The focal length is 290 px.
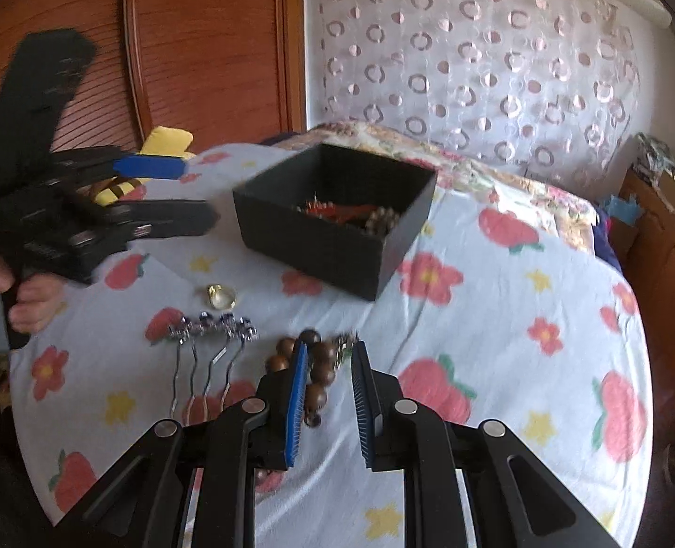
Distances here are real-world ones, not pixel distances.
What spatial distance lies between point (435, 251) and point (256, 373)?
177 millimetres

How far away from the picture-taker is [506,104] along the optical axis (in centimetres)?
138.4

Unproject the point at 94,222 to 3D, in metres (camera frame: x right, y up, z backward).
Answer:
(-0.098, 0.022, -0.085)

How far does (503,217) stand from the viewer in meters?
0.292

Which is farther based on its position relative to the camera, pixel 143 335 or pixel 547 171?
pixel 547 171

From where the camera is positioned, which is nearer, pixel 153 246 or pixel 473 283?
pixel 473 283

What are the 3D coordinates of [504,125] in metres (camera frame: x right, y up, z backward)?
(1.099, 0.976, -1.486)

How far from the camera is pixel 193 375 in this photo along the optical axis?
0.155 meters

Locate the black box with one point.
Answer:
(335,219)

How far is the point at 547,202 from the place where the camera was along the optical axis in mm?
900

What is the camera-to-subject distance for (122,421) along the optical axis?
0.125 metres

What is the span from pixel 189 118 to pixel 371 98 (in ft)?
4.857

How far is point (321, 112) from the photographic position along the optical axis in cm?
207.5

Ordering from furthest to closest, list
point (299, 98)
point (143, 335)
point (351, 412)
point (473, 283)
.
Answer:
point (299, 98), point (473, 283), point (143, 335), point (351, 412)

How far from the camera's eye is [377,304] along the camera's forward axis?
201 millimetres

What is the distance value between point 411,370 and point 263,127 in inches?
50.06

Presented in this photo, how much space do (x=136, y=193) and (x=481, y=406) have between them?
1.568ft

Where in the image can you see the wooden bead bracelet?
(316, 366)

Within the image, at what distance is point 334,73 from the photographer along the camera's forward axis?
1.805m
